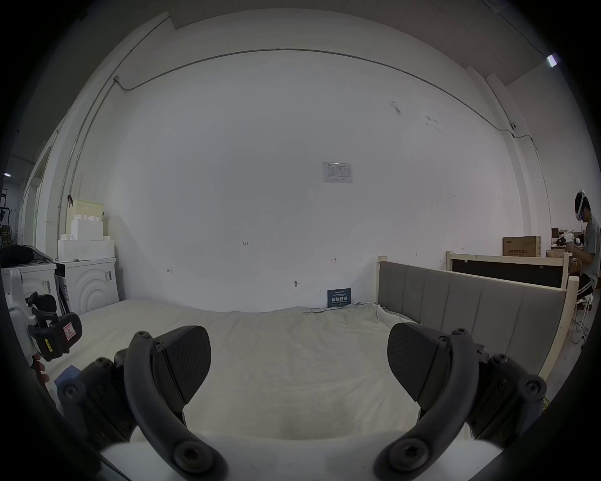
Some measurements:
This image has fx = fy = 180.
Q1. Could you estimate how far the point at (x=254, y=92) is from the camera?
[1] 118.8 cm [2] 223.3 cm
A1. 1

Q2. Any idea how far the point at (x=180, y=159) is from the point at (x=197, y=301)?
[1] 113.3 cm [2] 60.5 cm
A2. 1

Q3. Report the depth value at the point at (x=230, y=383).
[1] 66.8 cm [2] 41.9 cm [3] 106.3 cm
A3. 2

